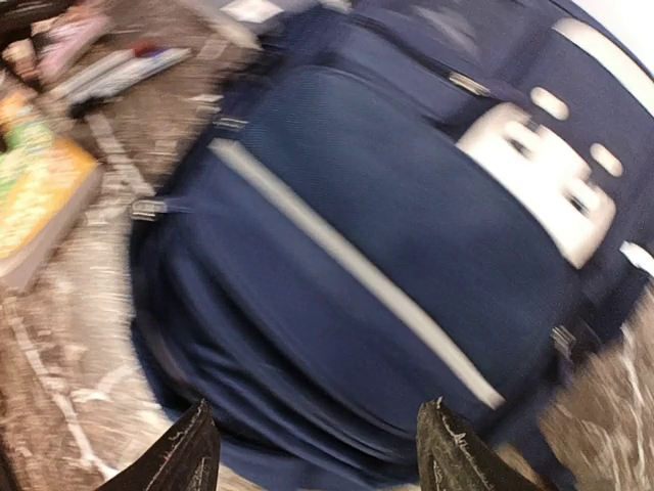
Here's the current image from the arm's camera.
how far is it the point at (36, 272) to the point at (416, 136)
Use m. It comes to 0.323 m.
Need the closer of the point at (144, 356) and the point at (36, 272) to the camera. Pretty sure it's the point at (144, 356).
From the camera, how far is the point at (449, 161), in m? About 0.210 m.
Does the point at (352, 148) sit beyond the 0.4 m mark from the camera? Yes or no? no
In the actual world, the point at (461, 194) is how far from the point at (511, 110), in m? Estimated: 0.081 m.
